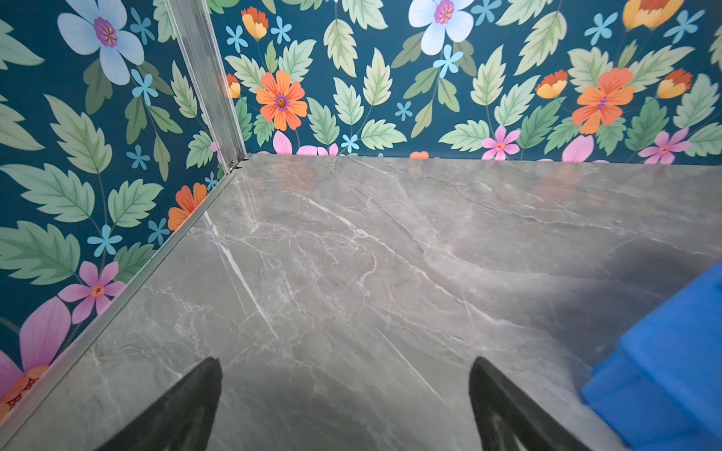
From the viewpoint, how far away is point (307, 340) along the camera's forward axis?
0.658ft

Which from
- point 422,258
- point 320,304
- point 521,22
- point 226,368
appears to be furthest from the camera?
point 521,22

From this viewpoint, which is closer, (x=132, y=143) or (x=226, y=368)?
(x=226, y=368)

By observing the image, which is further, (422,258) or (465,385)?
(422,258)

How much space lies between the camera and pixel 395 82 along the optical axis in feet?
1.309

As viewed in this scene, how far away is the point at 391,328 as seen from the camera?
205mm

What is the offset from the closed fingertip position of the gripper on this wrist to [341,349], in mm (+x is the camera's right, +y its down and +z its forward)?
(-4, 37, 100)

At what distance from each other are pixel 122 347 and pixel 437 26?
0.493 metres

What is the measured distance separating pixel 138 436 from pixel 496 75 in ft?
1.615

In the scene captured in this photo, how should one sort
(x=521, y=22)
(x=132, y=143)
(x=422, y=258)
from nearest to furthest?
(x=422, y=258)
(x=132, y=143)
(x=521, y=22)

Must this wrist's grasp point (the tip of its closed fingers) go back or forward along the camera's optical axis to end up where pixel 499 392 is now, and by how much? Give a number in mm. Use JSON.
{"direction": "back", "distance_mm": 19}

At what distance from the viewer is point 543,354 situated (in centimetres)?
18.3

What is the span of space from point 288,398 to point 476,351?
139 millimetres

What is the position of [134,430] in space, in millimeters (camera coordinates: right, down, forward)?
(-53, 47, 62)

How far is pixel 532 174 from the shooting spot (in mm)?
372

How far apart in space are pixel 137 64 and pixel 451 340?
45.4 centimetres

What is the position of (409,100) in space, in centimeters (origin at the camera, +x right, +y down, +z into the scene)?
(10.0, -19.3, 41.1)

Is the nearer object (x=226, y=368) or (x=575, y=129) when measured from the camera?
(x=226, y=368)

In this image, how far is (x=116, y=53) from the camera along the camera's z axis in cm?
28.8

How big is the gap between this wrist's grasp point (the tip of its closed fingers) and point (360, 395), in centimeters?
9.5

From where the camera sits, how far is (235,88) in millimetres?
437

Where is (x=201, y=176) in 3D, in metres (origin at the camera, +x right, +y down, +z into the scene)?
(-0.252, -0.083, 0.435)

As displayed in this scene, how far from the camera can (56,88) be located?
0.239 metres

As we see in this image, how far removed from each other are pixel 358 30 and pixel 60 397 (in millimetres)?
480

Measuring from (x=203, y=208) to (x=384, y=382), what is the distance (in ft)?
1.019

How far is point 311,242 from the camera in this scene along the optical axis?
28.4 cm

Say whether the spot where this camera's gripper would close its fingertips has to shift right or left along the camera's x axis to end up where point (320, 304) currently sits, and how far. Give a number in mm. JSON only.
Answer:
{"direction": "left", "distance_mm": 24}
